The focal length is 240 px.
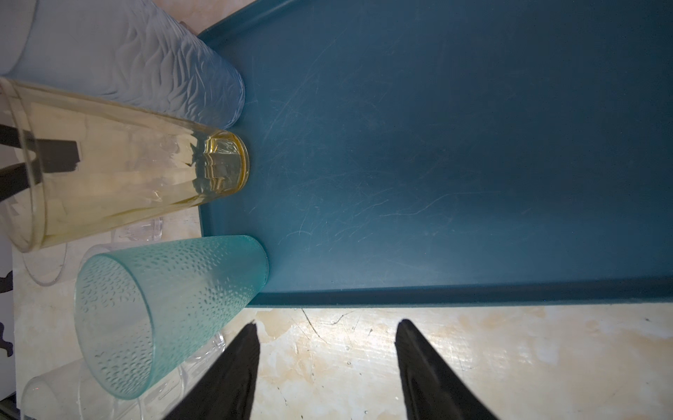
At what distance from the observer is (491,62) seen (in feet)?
0.555

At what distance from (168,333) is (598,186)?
0.894 feet

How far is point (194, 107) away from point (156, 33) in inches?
2.11

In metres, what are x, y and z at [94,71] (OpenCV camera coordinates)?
(-0.139, -0.073, 0.139)

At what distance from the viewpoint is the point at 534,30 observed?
0.528ft

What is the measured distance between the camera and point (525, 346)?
165 mm

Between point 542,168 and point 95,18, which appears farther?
point 542,168

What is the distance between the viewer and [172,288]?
140 millimetres

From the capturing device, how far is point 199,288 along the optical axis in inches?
6.20

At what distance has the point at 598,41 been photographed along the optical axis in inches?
5.88

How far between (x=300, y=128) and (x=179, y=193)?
111 mm

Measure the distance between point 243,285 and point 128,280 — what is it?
8.0 centimetres

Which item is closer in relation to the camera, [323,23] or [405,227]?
[405,227]

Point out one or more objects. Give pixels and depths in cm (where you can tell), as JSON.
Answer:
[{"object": "amber glass", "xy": [119, 175]}, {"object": "dark teal tray", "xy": [436, 146], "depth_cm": 18.1}, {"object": "teal-green glass", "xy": [164, 309]}]

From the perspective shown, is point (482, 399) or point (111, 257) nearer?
point (111, 257)

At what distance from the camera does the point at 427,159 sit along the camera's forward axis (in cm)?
18.3

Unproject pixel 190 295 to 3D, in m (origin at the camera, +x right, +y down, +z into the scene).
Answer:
(-0.087, 0.055, 0.149)

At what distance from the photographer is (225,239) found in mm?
209
